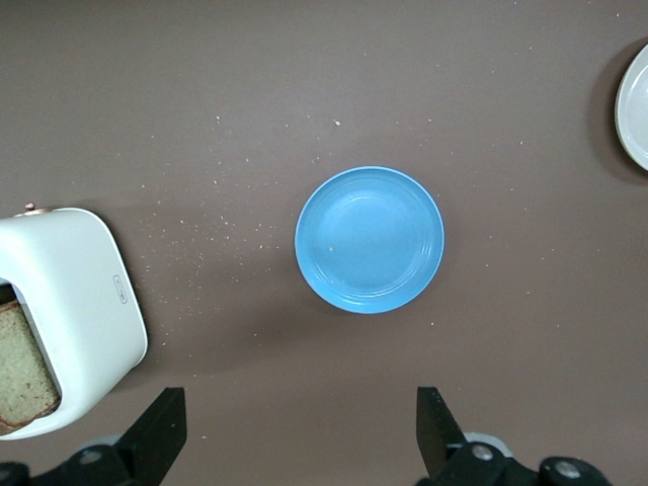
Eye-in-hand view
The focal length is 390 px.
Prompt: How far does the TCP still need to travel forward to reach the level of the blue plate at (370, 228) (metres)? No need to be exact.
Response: approximately 0.37 m

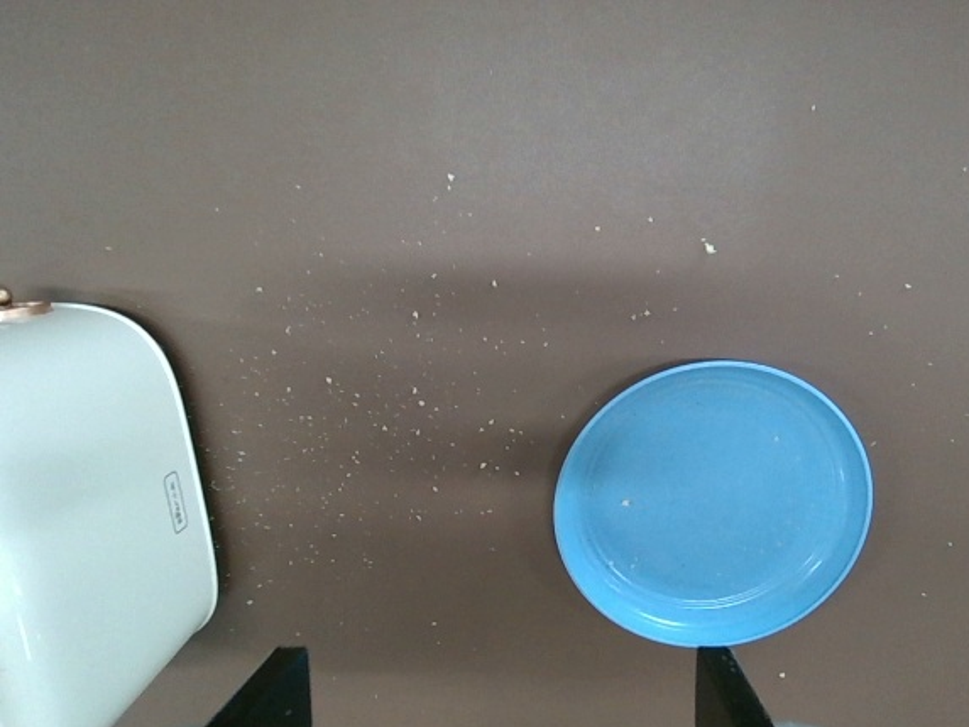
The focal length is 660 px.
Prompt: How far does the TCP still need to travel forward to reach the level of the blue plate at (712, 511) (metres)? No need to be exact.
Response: approximately 0.26 m

